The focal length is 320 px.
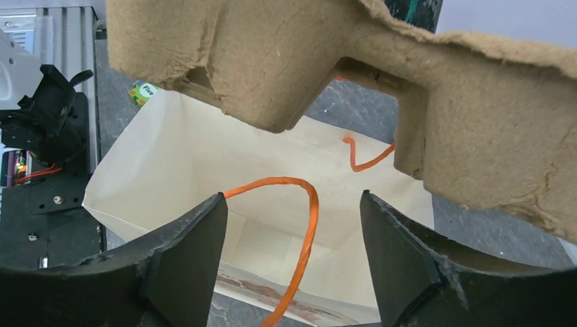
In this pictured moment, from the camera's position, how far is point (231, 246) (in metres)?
0.453

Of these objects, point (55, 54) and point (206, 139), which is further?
point (55, 54)

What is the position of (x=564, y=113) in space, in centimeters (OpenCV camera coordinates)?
(7.4, -1.3, 8.3)

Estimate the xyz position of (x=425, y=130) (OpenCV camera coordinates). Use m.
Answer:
(0.050, -0.012, 0.115)

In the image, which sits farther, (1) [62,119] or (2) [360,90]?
(2) [360,90]

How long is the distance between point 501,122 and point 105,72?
24.38 inches

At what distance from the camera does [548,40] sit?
0.528 m

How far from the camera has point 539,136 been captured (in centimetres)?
8.8

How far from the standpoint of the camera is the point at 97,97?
0.534m

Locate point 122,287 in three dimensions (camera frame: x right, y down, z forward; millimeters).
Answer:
(-32, 24, 61)

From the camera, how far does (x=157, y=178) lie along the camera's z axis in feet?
0.872

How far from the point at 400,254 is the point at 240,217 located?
400 mm

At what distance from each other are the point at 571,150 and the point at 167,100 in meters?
0.238

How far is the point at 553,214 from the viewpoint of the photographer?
99 mm

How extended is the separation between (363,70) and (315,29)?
3.6 cm

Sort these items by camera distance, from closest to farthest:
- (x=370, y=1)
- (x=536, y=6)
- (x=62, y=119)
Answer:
(x=370, y=1)
(x=62, y=119)
(x=536, y=6)

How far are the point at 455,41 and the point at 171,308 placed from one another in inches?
4.04

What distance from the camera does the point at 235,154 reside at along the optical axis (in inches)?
12.60

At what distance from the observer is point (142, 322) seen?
0.227 feet

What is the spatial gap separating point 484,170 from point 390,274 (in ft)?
0.143

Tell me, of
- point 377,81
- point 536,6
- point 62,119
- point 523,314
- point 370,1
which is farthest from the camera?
point 536,6

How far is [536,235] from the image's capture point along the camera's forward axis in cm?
53.6

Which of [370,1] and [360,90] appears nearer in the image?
[370,1]
